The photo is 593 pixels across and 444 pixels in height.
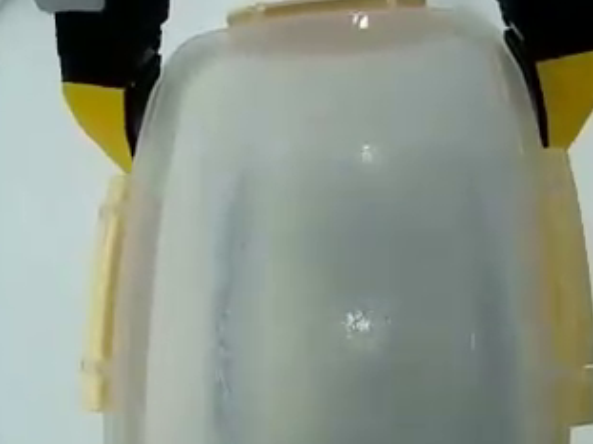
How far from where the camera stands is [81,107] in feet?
0.39

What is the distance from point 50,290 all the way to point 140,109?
0.389 feet

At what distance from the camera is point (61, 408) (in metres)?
0.16

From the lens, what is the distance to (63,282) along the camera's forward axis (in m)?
0.18

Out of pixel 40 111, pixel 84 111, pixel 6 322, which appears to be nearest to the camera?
pixel 84 111

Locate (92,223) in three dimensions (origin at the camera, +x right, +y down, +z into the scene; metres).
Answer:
(-0.106, -0.003, 0.192)

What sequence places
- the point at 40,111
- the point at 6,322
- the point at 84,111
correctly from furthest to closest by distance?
the point at 40,111 → the point at 6,322 → the point at 84,111

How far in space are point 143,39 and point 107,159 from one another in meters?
0.12

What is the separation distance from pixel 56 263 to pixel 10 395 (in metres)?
0.08

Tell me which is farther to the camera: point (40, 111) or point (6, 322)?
point (40, 111)

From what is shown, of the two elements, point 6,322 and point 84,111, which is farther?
point 6,322

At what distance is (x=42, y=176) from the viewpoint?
220 mm

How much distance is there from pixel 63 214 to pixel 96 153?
0.125ft

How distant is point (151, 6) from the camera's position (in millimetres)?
101

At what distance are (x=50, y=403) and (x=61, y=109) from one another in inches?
7.37

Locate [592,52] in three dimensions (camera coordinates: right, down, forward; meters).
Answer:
(0.075, -0.051, 0.080)

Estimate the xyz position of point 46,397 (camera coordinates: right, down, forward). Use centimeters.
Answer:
(-13.2, 8.0, 16.4)

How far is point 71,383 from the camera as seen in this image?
0.16 meters

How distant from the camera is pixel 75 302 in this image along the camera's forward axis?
0.18 meters

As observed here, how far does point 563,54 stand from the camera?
0.09 m

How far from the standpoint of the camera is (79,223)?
0.20m

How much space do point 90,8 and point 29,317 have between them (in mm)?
168
